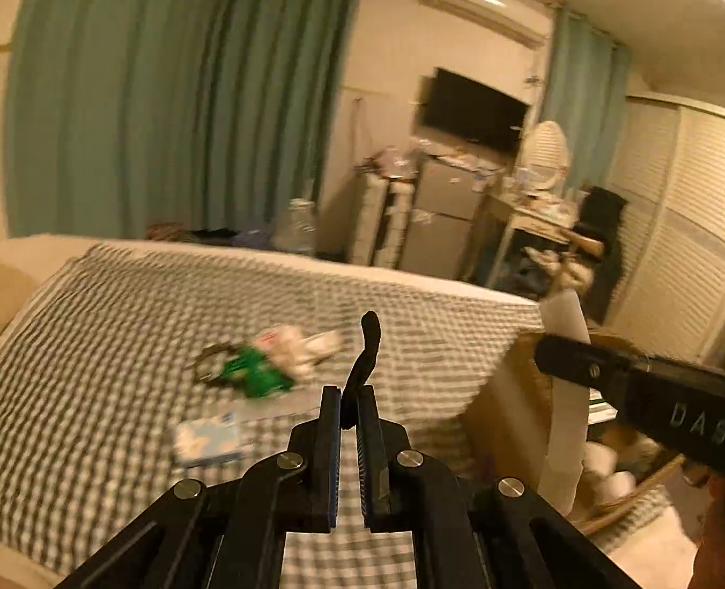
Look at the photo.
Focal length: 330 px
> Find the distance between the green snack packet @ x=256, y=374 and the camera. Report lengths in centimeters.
37.8 centimeters.
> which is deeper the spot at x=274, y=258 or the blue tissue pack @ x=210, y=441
The spot at x=274, y=258.
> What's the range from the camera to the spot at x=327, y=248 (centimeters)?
224.9 centimeters.
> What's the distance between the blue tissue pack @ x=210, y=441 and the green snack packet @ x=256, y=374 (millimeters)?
107 millimeters.
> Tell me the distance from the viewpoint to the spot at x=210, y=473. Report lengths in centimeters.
27.2 centimeters.
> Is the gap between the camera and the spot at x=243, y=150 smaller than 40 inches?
No.
